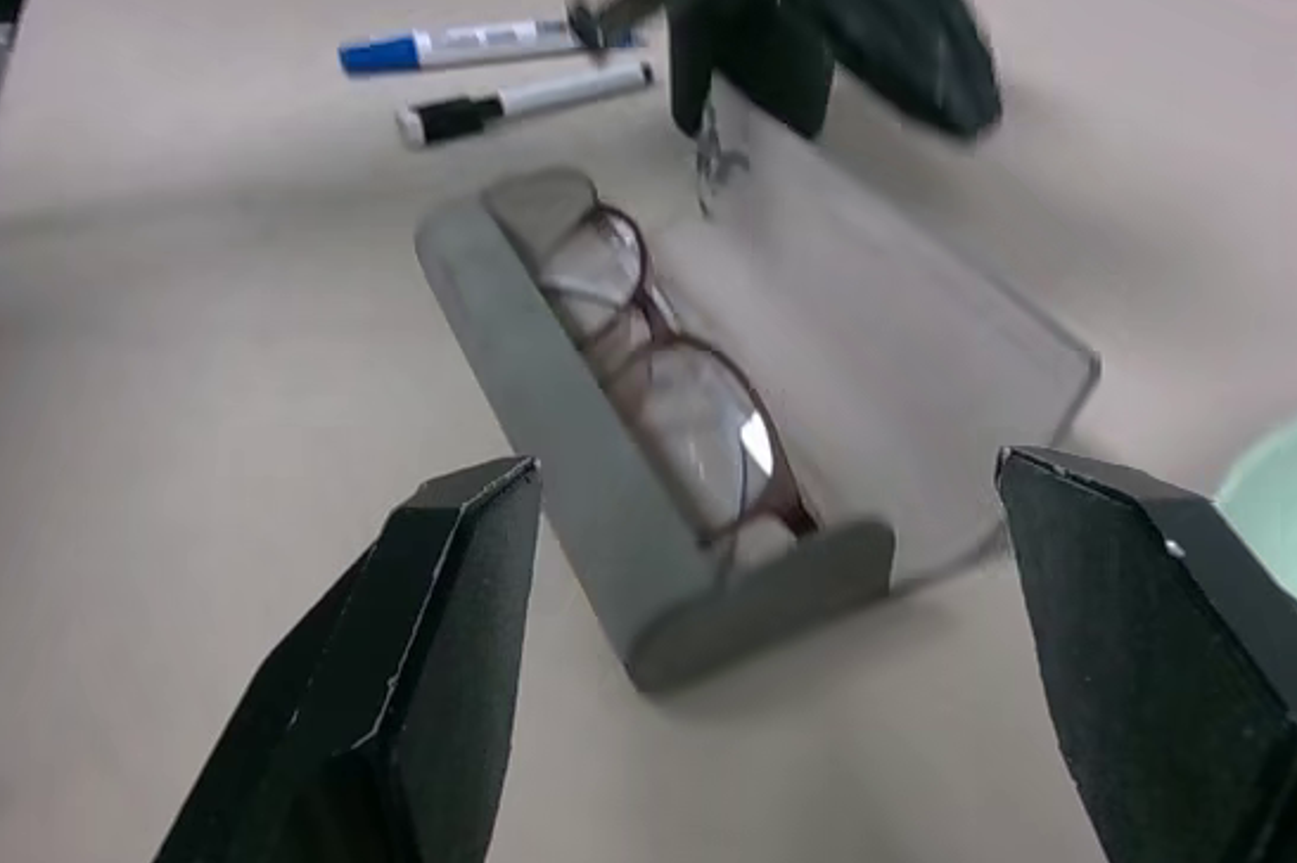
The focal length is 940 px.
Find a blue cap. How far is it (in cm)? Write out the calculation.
Location: (385, 55)
Endpoints: (340, 60), (417, 51)
Span in the image = sqrt((417 - 340)^2 + (60 - 51)^2) = 78 px
Physical span: about 3.1 cm
Distance = focal length * physical span / span in the image = 940 * 3.1 / 78 = 37.4 cm
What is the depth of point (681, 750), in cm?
16.9
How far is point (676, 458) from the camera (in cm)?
20.0
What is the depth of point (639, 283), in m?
0.252
